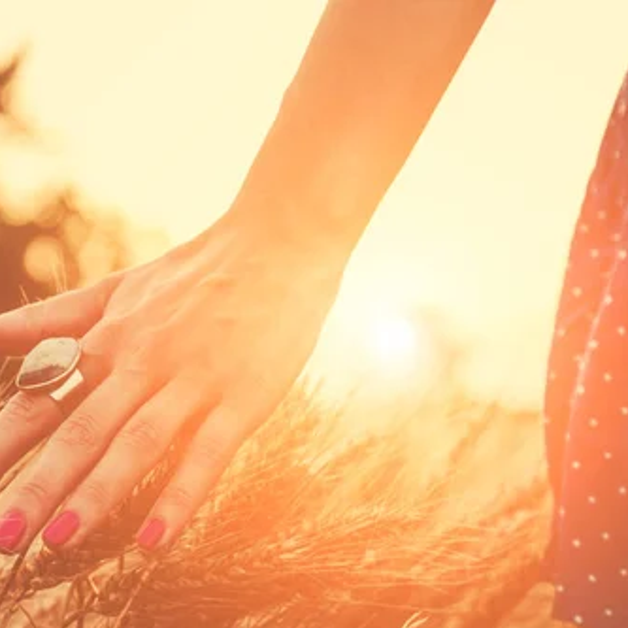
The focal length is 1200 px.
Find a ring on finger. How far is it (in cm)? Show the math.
Location: (51, 368)
Edges: (17, 387), (80, 353)
Span in pixels = sqrt((80 - 17)^2 + (387 - 353)^2) = 72 px
True span ≈ 2.5 cm
Depth = focal length * true span / span in pixels = 1200 * 2.5 / 72 = 41.7 cm
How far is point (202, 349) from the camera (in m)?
0.414
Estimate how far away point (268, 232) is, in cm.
42.7
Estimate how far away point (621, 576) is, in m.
0.416
